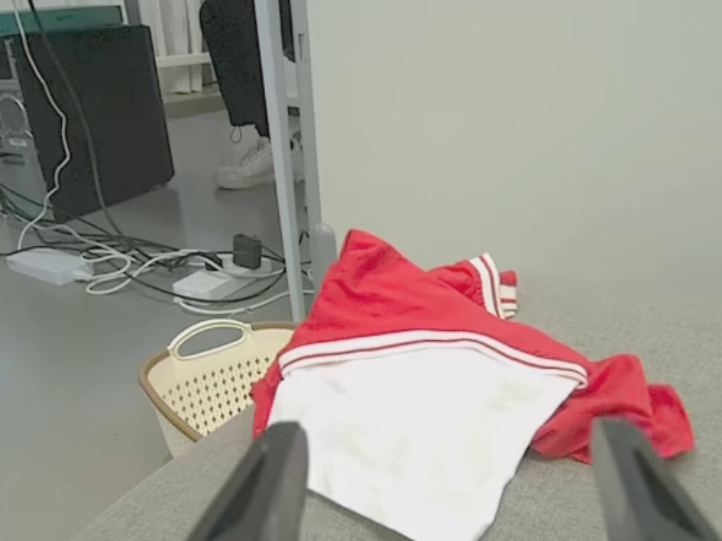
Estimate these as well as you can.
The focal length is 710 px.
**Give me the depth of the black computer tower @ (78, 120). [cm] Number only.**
188.0

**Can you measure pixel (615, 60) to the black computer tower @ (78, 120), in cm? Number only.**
144.2

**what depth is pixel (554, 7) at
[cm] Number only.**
82.2

